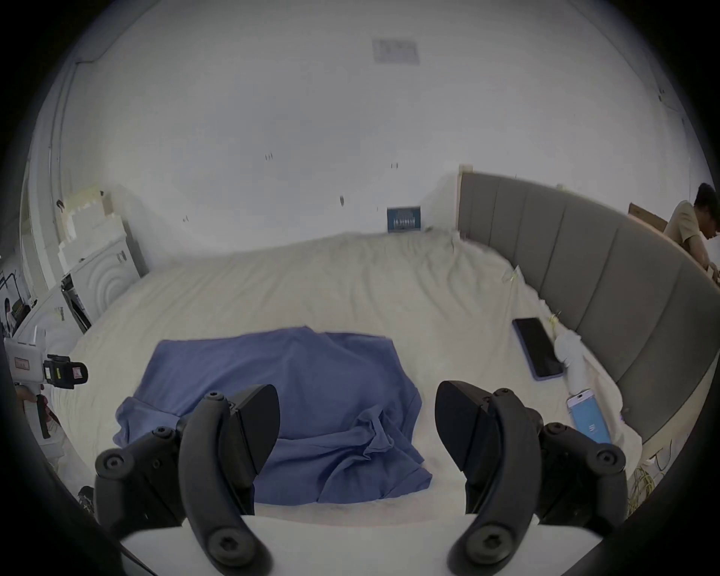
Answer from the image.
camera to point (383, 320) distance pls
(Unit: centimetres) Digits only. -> 48.0
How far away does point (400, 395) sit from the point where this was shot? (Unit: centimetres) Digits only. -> 31.7
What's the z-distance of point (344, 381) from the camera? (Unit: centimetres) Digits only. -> 35.0
